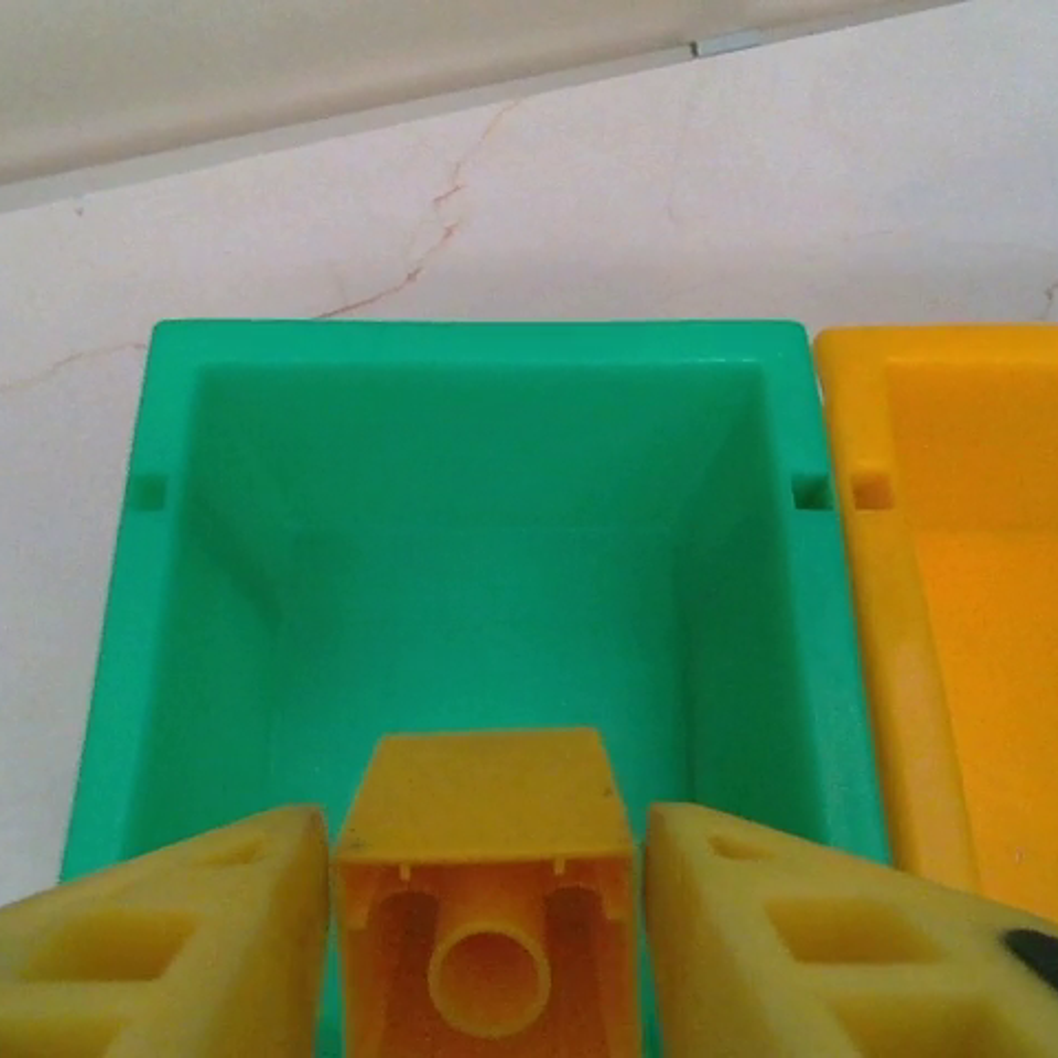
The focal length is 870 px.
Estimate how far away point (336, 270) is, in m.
0.256
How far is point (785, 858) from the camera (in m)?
0.077
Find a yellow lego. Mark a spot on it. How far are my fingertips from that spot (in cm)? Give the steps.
Where the fingertips would meet: pixel (485, 850), depth ≈ 9.4 cm
Yellow lego: pixel (474, 948), depth ≈ 8.9 cm
Forward = object depth - fingertip depth = 8.9 - 9.4 = -0.5 cm
Right of the fingertips ≈ -0.1 cm
Down from the fingertips ≈ 0.8 cm
Straight-line distance = √(forward² + right² + down²) = √((-0.5)² + (-0.1)² + 0.8²) = 0.9 cm
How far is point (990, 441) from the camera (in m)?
0.176
